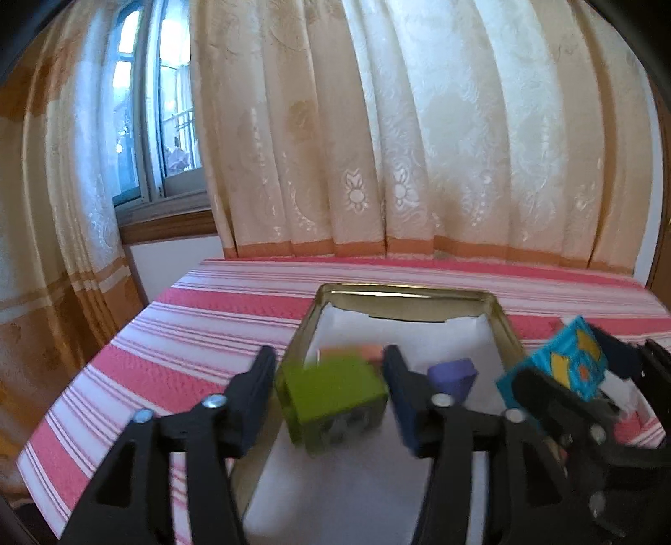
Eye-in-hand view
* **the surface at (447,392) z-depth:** 16.6 centimetres
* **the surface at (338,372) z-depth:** 9.9 centimetres
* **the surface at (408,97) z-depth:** 30.4 centimetres
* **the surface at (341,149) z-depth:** 37.2 centimetres
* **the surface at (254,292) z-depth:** 38.9 centimetres
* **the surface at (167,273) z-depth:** 65.9 centimetres
